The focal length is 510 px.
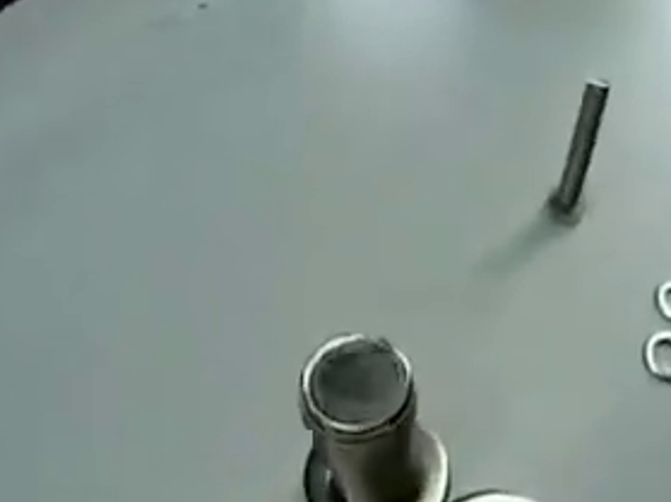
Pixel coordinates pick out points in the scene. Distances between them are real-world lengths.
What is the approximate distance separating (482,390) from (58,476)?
0.142 meters

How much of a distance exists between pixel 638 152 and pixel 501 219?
94mm

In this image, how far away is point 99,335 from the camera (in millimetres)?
176

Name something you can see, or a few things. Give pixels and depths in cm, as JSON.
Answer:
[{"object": "white counter", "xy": [104, 222], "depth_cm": 21.9}, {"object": "thinner metal pin", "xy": [580, 147], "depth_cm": 16.4}, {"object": "threaded stud", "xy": [359, 407], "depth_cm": 7.5}]

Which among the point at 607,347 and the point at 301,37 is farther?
the point at 301,37

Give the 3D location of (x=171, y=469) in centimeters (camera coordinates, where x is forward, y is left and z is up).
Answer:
(13.8, 5.2, -6.3)

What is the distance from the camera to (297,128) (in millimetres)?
247

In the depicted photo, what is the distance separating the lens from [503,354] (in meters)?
0.150

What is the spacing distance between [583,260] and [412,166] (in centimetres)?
8.3

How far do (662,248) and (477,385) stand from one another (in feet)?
0.331

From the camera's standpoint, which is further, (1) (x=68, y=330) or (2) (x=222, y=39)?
(2) (x=222, y=39)

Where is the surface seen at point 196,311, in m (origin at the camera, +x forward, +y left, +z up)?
(0.177, 0.050, -0.020)

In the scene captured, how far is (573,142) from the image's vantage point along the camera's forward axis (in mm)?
166

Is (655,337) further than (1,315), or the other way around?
(1,315)

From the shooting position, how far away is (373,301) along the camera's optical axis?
0.171 meters

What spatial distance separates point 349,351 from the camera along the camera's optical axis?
8.2 centimetres

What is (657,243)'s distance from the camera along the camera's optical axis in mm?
175

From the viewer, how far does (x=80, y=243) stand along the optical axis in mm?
212
